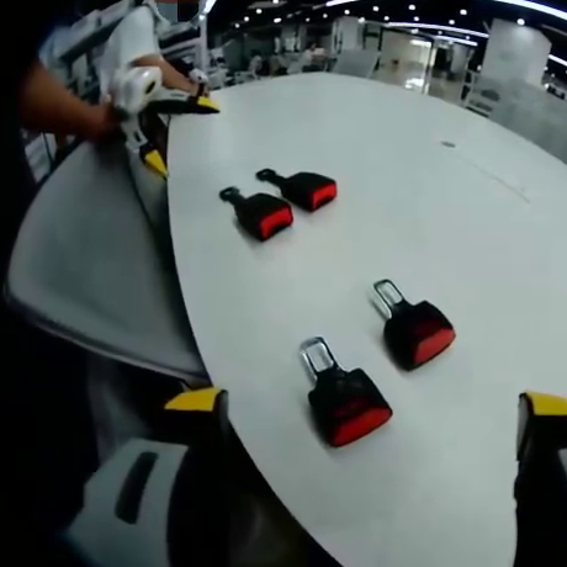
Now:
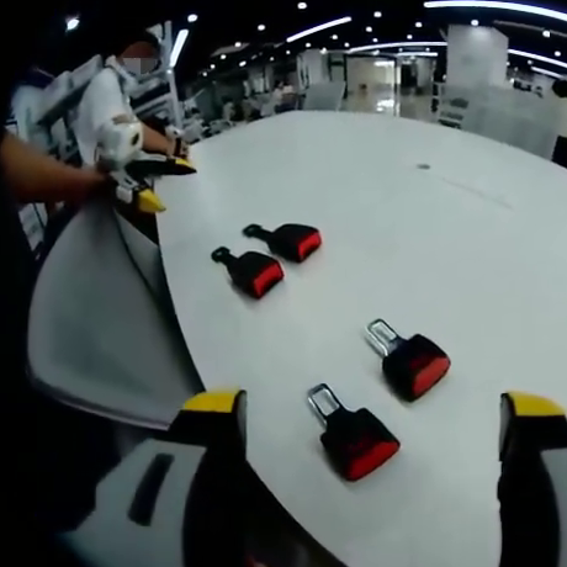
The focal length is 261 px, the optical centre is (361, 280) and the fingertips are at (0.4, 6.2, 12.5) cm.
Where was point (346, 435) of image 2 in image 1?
[336, 396]
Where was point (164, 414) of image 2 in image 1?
[146, 352]
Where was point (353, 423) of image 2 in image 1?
[345, 384]
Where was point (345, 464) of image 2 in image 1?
[331, 427]
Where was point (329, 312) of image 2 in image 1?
[335, 265]
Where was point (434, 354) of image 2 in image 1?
[440, 324]
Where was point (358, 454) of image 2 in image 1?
[346, 418]
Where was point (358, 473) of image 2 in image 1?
[343, 439]
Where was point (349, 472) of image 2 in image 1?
[334, 437]
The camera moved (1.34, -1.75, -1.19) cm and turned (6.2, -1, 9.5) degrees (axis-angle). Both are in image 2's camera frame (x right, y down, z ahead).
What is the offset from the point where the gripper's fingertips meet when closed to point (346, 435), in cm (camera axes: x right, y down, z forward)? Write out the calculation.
Same point in image 1: (336, 396)
Lens distortion: too large to triangulate
Estimated depth ≈ 17.3 cm
Right of the camera ≈ -1.2 cm
Down from the camera ≈ 11.8 cm
From the fingertips = (right, down, depth) − fingertips = (-1.2, 11.8, 17.3) − (0.4, 6.2, 12.5) = (-1.6, 5.6, 4.8) cm
Between the fingers? no
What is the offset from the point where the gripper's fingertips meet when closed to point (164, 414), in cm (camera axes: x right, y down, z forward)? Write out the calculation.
Same point in image 1: (146, 352)
Lens distortion: too large to triangulate
Estimated depth ≈ 15.3 cm
Right of the camera ≈ -16.9 cm
Down from the camera ≈ 11.5 cm
From the fingertips = (right, down, depth) − fingertips = (-16.9, 11.5, 15.3) − (0.4, 6.2, 12.5) = (-17.3, 5.3, 2.8) cm
Between the fingers? no
